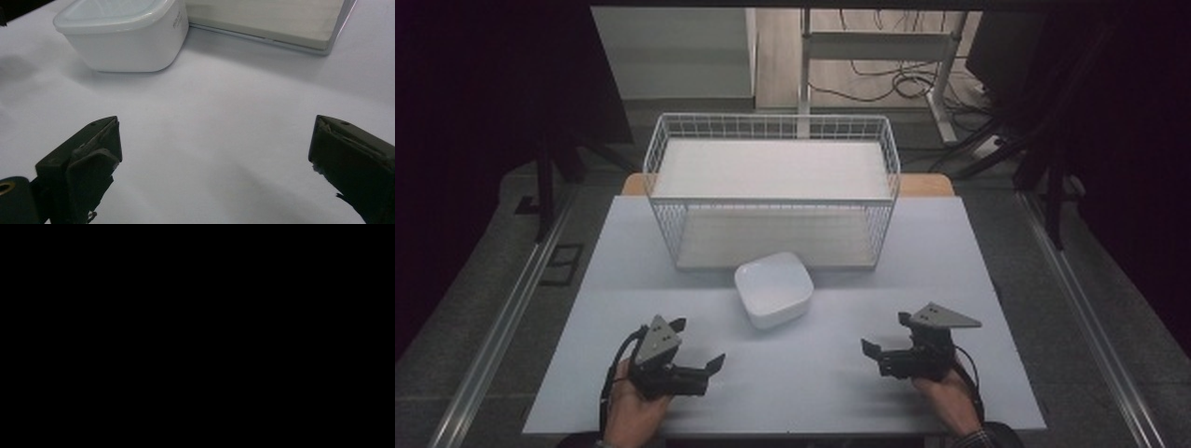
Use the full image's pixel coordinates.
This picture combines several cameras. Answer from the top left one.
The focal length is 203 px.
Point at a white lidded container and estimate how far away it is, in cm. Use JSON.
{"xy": [124, 34], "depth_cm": 18.4}
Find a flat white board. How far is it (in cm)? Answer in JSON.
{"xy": [271, 19], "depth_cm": 22.6}
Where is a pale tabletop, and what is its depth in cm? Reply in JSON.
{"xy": [219, 106], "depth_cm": 17.9}
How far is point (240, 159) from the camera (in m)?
0.15
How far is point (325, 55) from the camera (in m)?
0.20
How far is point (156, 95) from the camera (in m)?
0.20
